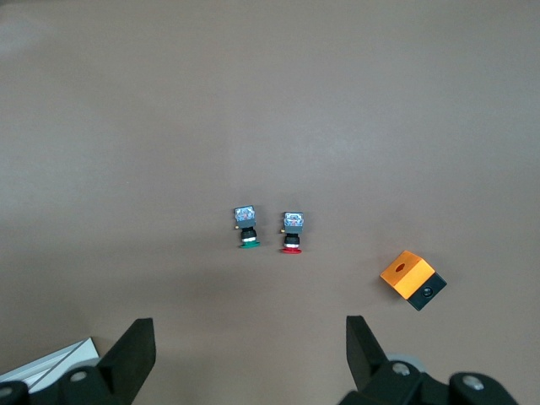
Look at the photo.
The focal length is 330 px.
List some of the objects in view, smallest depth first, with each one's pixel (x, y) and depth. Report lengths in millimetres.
1. orange and black block: [410, 275], 569 mm
2. small device with green base: [245, 216], 609 mm
3. small device with red base: [293, 221], 611 mm

